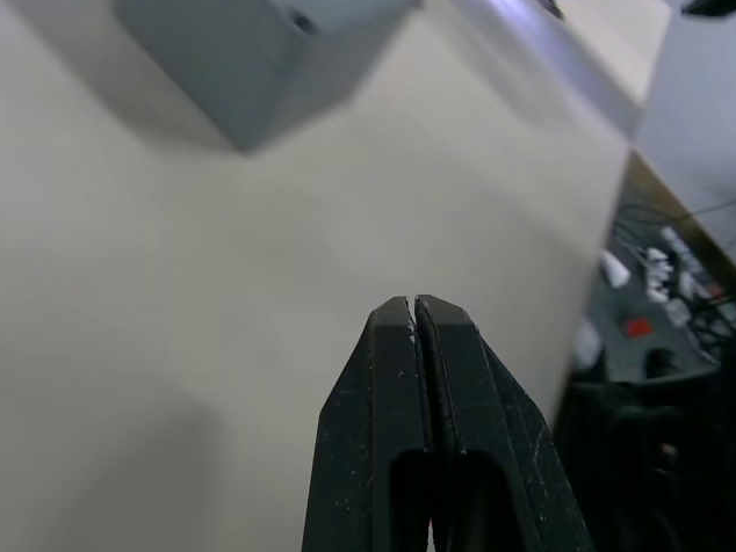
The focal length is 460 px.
* **more remote of the spot at [448, 534] and the spot at [94, 94]:** spot at [94, 94]
* **the spot at [425, 321] → the spot at [448, 534] length (centimetres):** 3.2
* **the spot at [238, 140] depth estimate (centimetres):** 17.3
* **line length the spot at [493, 423] to the spot at [524, 423] (centimetres):** 0.6
* **lens-to-spot at [493, 423] distance (centimetres):** 6.0
* **the spot at [524, 423] depth value (centimetres):** 6.2
* **the spot at [425, 321] depth value (centimetres):** 7.9
